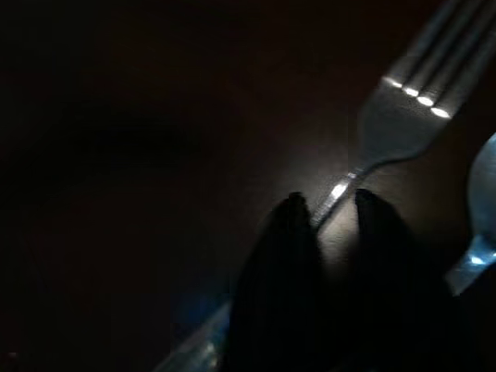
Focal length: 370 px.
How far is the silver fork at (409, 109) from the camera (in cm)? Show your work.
Real size ≈ 2.3 cm
Opposite edges: (379, 86), (438, 133)
Size in the image = √((438 − 379)² + (133 − 86)²) = 75 px
Depth = focal length × real size ÷ size in the image = 370 × 2.3 ÷ 75 = 11.3 cm
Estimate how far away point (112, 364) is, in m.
0.109
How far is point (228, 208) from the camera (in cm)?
11.7
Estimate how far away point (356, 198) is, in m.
0.109
